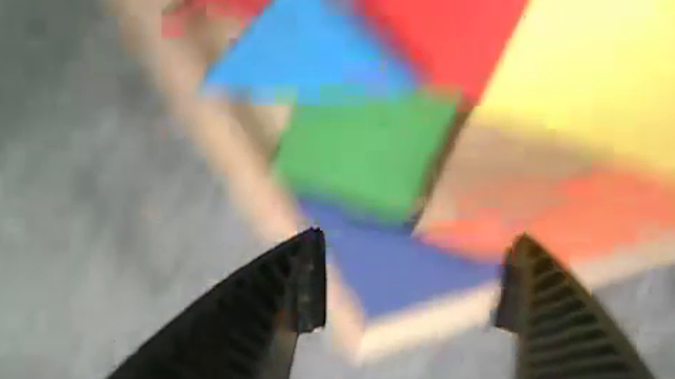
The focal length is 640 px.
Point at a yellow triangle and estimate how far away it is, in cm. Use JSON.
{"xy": [609, 65], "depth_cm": 14.3}
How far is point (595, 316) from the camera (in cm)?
10.2
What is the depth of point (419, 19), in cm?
13.9
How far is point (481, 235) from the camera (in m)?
0.168
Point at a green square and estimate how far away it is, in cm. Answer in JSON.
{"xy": [362, 157], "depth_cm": 15.7}
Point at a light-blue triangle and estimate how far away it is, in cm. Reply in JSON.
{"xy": [306, 51], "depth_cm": 14.3}
